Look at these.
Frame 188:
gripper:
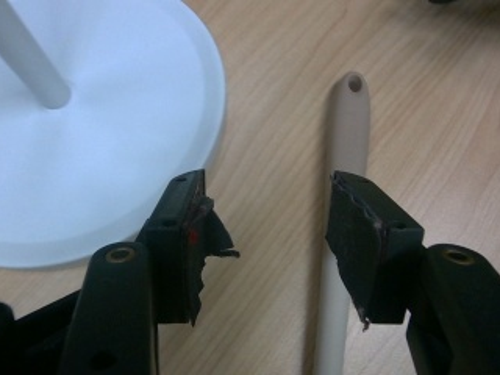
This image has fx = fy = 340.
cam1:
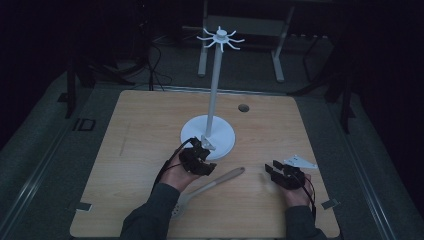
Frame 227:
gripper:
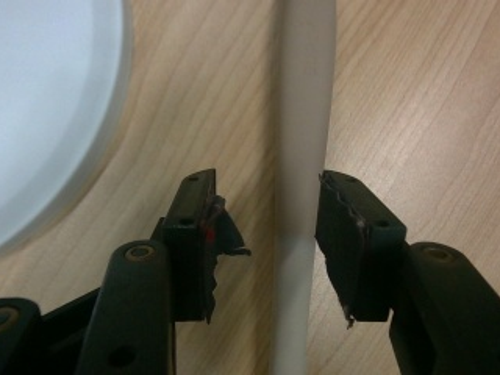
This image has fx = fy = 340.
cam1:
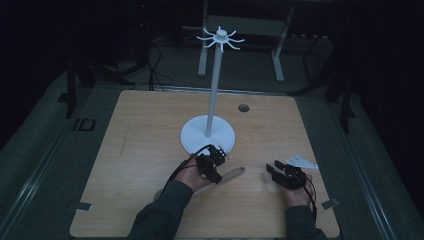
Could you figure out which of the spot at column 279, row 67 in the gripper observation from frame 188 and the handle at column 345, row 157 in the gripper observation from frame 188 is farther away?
Seen from the camera, of the spot at column 279, row 67 in the gripper observation from frame 188 and the handle at column 345, row 157 in the gripper observation from frame 188 the further one is the spot at column 279, row 67 in the gripper observation from frame 188.

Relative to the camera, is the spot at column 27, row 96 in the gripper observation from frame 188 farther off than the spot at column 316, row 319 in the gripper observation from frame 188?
yes

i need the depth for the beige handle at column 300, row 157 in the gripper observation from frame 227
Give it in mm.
The distance from the camera to the beige handle at column 300, row 157 in the gripper observation from frame 227 is 131 mm.

